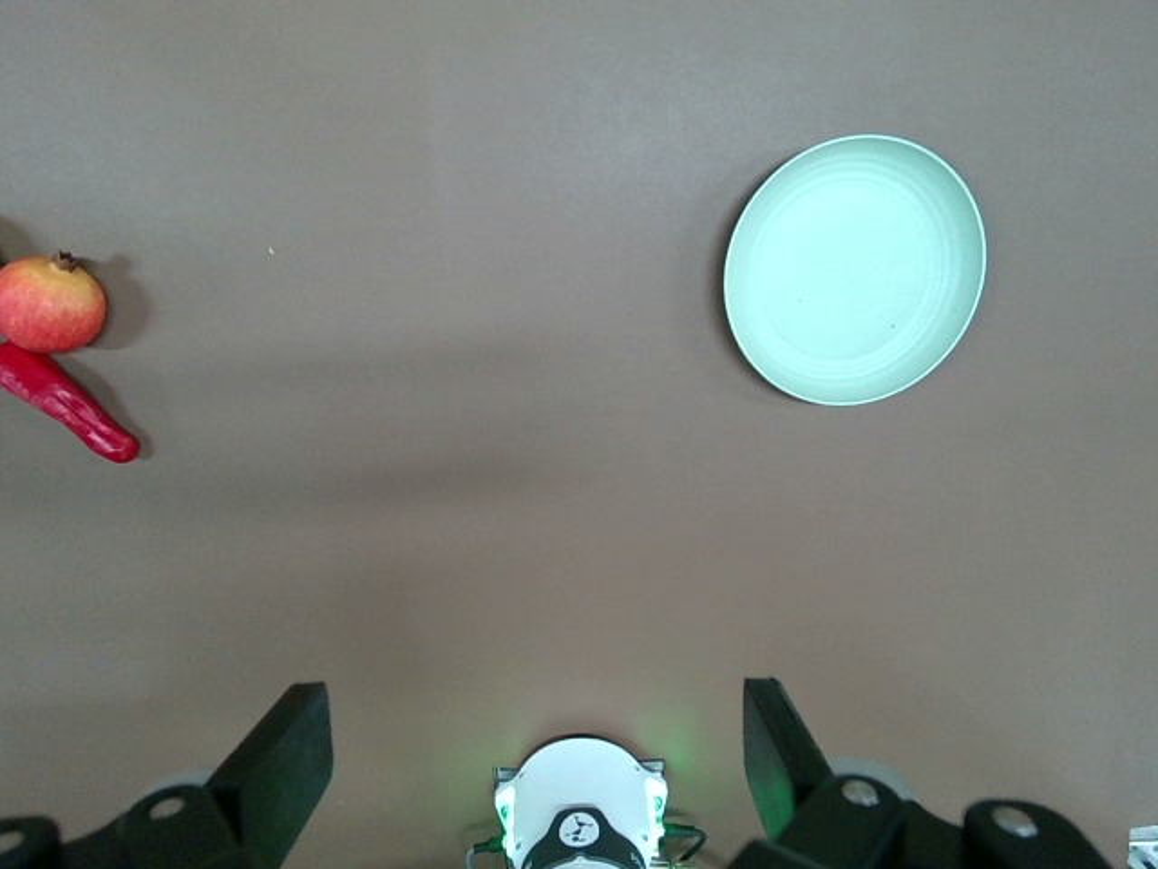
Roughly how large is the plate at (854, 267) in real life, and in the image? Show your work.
Real size ~ 22.3 cm
Opposite edges: (854, 136), (854, 402)
Size in pixels = 402 - 136 = 266 px
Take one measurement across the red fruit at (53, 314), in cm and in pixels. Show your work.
Real size ~ 7.6 cm
Opposite edges: (53, 257), (53, 352)
Size in pixels = 352 - 257 = 95 px
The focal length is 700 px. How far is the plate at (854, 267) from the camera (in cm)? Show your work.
Distance from the camera = focal length * real size / size in pixels = 700 * 22.3 / 266 = 58.7 cm
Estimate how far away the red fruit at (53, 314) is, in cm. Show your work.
Distance from the camera = focal length * real size / size in pixels = 700 * 7.6 / 95 = 56.0 cm
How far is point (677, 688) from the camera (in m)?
0.73
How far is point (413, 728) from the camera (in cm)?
74.0
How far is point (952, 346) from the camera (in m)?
0.61
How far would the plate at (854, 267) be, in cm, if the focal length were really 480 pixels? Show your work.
Distance from the camera = focal length * real size / size in pixels = 480 * 22.3 / 266 = 40.2 cm
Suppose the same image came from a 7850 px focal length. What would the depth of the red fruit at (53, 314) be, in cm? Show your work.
Distance from the camera = focal length * real size / size in pixels = 7850 * 7.6 / 95 = 628.0 cm
